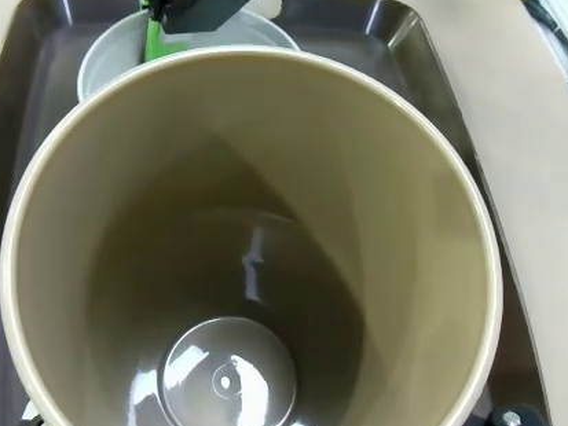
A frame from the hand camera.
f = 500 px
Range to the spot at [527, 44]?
The depth of the spot at [527, 44] is 40.5 cm.
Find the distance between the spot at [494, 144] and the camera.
Along the camera's viewing axis, the spot at [494, 144] is 33.5 cm out.
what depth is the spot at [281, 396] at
The camera's distance to the spot at [281, 396] comes out to 15.8 cm.
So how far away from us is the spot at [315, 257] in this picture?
The spot at [315, 257] is at a depth of 14.0 cm.
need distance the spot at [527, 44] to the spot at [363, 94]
Straight-line distance, the spot at [527, 44] to the spot at [363, 94]: 39.5 cm.
